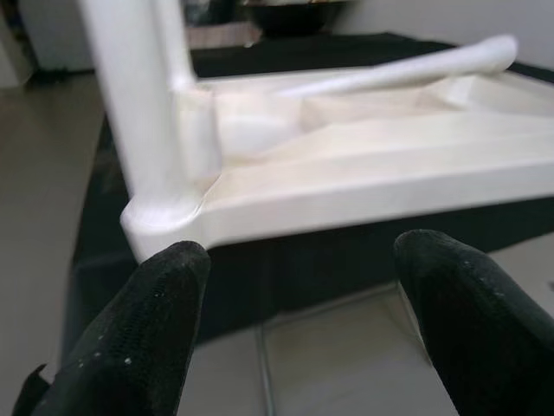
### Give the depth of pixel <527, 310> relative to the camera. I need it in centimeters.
About 6.1cm

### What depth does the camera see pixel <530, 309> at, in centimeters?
About 6.1cm

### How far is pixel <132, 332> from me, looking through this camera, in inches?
About 2.4in

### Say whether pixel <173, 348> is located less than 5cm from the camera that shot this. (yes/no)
No

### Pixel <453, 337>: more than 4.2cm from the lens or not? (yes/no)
Yes

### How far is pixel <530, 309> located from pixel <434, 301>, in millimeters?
About 19mm

